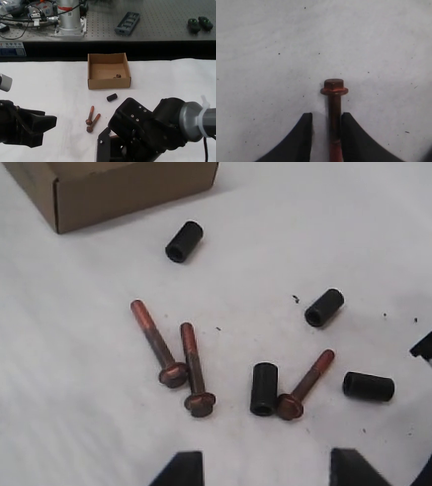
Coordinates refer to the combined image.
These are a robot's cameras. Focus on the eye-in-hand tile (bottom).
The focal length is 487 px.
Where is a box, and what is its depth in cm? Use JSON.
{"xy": [140, 185], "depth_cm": 38.1}
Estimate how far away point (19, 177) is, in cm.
37.1
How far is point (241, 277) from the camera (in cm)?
39.8
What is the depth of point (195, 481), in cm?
10.3
